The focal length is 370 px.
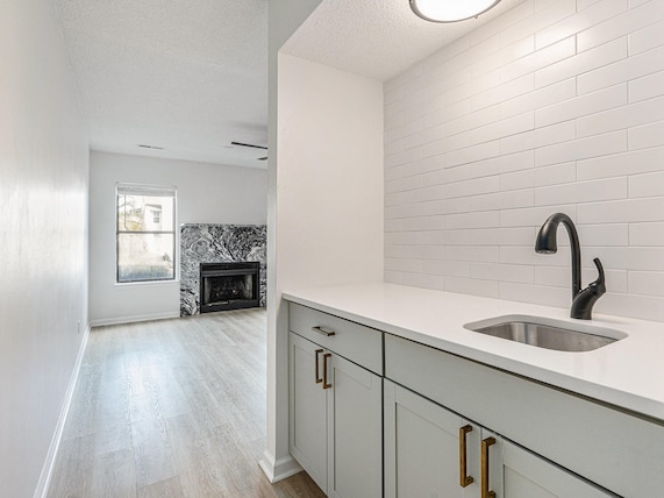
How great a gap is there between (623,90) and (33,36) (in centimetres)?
231

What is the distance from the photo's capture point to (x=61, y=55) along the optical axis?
237cm

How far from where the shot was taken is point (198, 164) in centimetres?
616

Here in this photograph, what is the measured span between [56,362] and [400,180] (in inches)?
91.0

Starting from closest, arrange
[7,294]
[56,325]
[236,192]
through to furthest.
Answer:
[7,294] < [56,325] < [236,192]

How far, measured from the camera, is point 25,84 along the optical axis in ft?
4.94

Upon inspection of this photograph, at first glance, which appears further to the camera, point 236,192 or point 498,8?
point 236,192

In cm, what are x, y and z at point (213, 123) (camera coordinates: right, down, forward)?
(-131, -139, 417)

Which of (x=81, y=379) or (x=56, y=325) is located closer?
(x=56, y=325)

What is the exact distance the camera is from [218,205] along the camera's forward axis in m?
6.34

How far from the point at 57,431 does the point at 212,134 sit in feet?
11.1

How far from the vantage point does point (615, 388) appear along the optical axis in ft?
2.15

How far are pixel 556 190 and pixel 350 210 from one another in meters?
1.08

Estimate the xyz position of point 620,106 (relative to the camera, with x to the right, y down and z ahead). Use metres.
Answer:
(0.97, -0.48, 1.21)

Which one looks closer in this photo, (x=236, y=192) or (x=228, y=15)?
(x=228, y=15)

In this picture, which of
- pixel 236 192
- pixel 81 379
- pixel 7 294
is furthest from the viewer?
pixel 236 192

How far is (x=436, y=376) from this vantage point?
1069mm

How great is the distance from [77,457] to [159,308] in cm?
394

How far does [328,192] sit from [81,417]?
89.4 inches

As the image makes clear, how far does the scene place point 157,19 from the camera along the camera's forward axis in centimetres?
221

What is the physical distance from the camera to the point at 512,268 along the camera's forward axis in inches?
62.2

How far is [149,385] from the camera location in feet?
10.2

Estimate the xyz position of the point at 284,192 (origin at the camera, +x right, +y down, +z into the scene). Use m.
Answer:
(-0.25, -0.29, 1.94)
